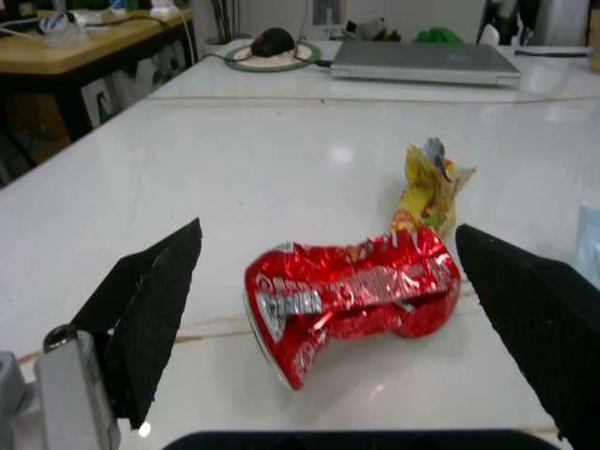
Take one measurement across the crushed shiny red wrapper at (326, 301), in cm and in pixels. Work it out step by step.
Actual size ≈ 12.8 cm
Opposite edges: (254, 332), (446, 250)
Apparent size = √((446 - 254)² + (332 - 250)²) = 209 px
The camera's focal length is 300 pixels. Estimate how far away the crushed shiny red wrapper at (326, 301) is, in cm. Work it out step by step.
Depth = focal length · actual size / apparent size = 300 · 12.8 / 209 = 18.4 cm
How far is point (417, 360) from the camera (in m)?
0.196
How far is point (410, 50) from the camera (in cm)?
61.9
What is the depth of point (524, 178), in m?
0.326
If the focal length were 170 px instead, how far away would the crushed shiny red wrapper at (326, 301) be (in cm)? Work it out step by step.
Depth = focal length · actual size / apparent size = 170 · 12.8 / 209 = 10.4 cm
